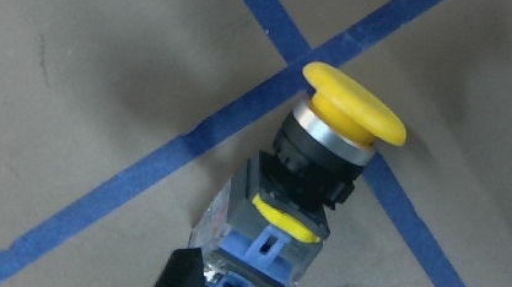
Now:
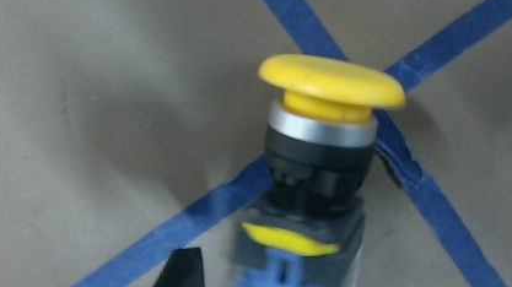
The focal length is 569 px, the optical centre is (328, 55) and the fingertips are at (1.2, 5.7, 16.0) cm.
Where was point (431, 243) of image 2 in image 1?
[368, 196]
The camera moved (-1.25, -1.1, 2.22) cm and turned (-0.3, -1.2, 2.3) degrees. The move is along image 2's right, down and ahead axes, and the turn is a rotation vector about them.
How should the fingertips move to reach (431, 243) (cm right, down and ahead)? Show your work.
Same point in image 1: (368, 196)
Lens distortion: small
Without the rotation = (368, 196) rotated by (0.3, 1.2, -2.3) degrees = (386, 191)
Shift in y = 191 - 243 = -52 px
Pixels from centre = 191 - 55 = 136 px
Depth = (focal length * move down - pixels from centre * move ahead) / shift = (569 * (-1.1) - 136 * 2.22) / (-52) = (-625.9 - 301.92) / (-52) = -927.82 / (-52) = 17.8 cm
Right of the camera = (x - centre x) * depth / focal length = (431 - 328) * 17.8 / 569 = 3.2 cm
Down from the camera = (y - centre y) * depth / focal length = (243 - 55) * 17.8 / 569 = 5.9 cm
Offset = (right, down, depth) - fingertips = (3.2, 5.9, 17.8) - (1.2, 5.7, 16.0) = (2.0, 0.2, 1.8) cm
Between the fingers? no
